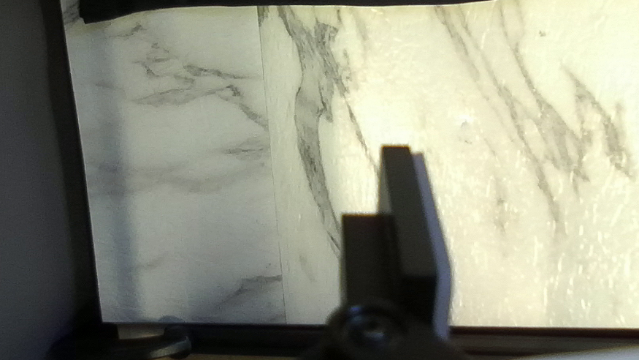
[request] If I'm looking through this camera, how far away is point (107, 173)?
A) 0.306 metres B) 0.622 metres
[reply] B
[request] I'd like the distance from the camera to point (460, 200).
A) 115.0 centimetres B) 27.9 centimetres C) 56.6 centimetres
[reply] C
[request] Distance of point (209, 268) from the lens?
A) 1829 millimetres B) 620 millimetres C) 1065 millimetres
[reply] B
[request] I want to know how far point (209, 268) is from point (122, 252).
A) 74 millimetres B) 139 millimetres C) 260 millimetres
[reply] A
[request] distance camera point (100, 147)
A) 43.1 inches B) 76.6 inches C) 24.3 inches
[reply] C
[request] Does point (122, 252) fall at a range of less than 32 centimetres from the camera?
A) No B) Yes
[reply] A
